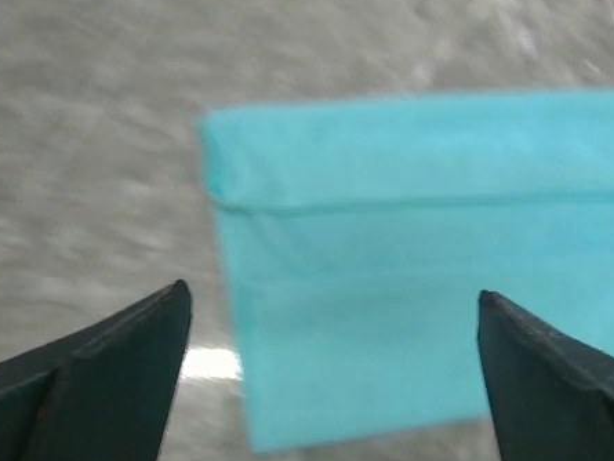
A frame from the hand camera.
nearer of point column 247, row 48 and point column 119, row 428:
point column 119, row 428
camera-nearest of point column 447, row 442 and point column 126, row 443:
point column 126, row 443
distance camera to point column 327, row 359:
36.5cm
